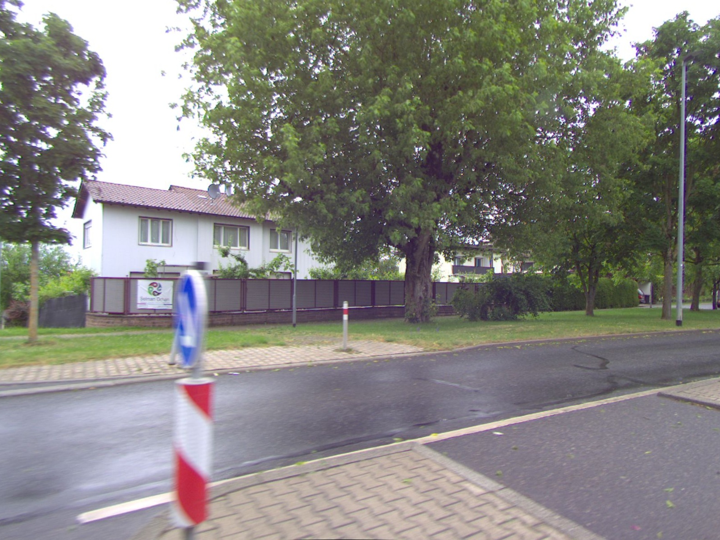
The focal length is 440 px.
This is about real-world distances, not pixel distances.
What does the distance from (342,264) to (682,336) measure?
11.7m

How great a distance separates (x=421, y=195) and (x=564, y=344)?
17.5 feet

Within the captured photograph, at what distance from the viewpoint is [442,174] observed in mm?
14083

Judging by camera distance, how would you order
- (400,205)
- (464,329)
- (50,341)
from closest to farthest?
(50,341), (464,329), (400,205)

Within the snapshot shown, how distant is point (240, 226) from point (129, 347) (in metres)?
22.5

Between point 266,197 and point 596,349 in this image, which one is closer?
point 596,349

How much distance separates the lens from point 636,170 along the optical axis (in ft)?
61.2

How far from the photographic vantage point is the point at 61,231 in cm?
967

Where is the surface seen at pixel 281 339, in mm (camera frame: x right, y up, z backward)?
(-1615, -1383, -9048)

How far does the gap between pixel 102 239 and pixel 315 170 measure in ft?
57.6

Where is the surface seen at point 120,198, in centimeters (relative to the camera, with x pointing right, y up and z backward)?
(-1320, 378, -2403)

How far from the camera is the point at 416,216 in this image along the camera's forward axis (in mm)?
11800

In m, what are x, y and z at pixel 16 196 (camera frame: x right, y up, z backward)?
(-7.34, 1.51, -9.25)

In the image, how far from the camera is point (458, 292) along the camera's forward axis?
20517 millimetres

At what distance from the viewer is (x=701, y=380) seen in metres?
6.33

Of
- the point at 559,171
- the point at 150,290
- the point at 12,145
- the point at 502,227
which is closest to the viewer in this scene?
the point at 12,145

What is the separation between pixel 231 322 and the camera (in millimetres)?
16711

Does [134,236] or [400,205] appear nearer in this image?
[400,205]

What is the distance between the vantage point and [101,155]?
29.3 feet

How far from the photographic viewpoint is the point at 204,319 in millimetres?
16285

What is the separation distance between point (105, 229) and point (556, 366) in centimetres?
2420

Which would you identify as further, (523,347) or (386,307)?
(386,307)

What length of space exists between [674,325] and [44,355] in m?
15.7
